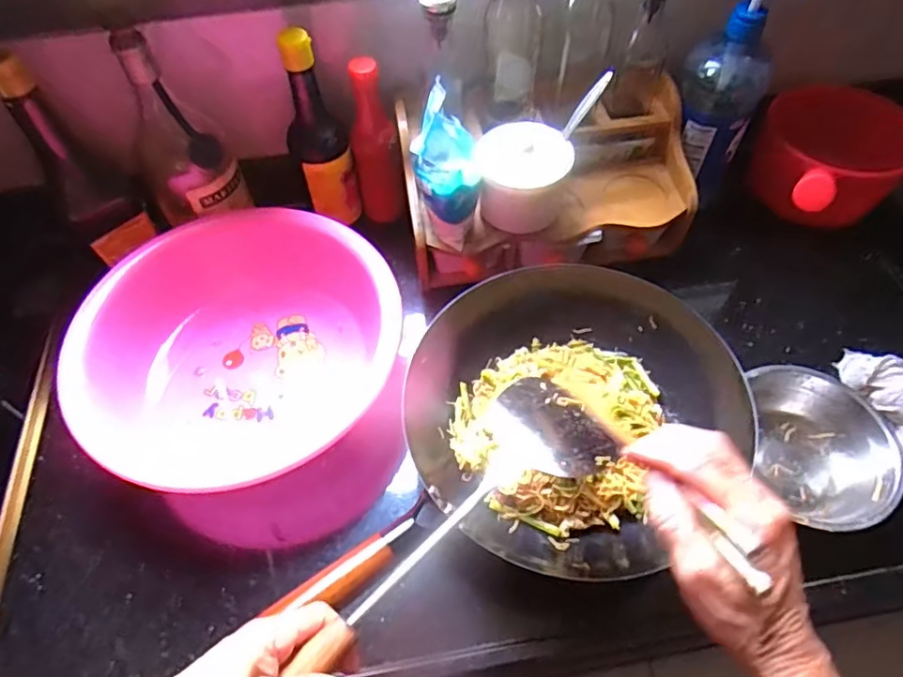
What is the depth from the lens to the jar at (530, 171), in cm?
62.0
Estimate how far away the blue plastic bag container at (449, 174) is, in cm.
60.1
